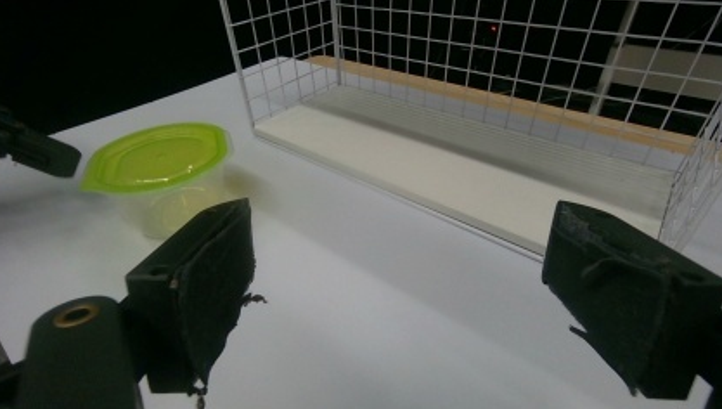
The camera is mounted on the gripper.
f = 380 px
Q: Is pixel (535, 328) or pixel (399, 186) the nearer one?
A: Pixel (535, 328) is nearer the lens.
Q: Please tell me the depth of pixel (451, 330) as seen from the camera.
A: I'd estimate 9.2 inches.
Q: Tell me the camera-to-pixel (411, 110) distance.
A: Depth: 17.8 inches.
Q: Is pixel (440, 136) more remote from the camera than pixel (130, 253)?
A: yes
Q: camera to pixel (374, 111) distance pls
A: Roughly 17.8 inches from the viewpoint.
